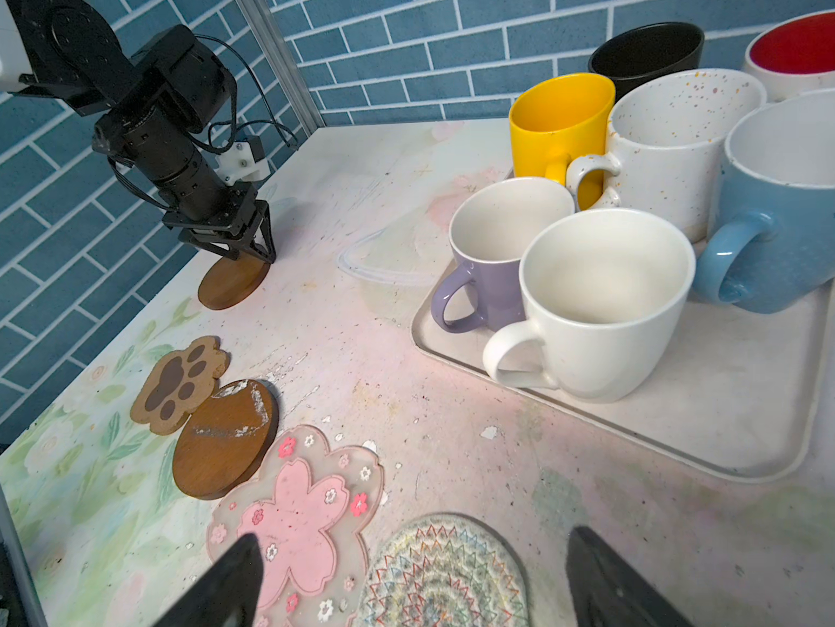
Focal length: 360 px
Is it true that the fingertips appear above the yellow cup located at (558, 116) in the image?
no
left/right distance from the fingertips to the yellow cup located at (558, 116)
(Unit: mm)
136 right
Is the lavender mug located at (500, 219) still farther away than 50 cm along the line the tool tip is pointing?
no
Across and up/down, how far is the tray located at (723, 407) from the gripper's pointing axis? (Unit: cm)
19.9 right, 5.0 down
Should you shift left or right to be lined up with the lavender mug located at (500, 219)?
right
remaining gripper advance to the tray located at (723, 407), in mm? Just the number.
123
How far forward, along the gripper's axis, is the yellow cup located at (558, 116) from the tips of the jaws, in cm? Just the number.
31.1
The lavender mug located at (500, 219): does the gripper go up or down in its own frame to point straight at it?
up
